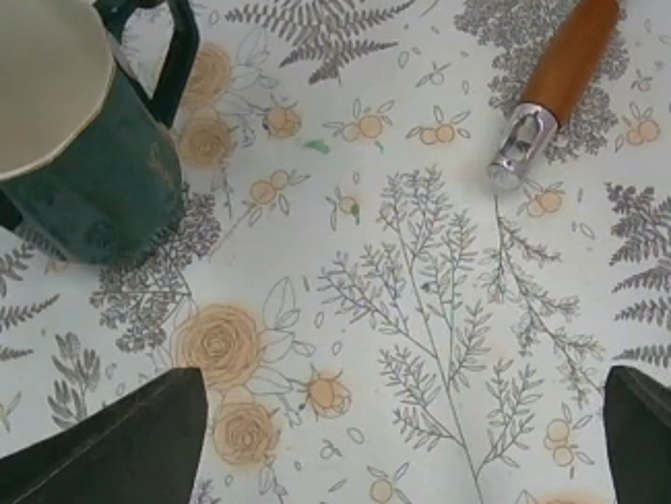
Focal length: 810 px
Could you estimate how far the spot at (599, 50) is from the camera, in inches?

14.7

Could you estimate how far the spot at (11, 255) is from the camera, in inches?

15.9

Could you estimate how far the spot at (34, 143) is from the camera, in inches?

11.8

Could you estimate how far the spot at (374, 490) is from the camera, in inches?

13.0

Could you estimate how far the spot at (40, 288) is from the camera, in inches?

15.5

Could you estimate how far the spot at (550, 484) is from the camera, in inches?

12.6

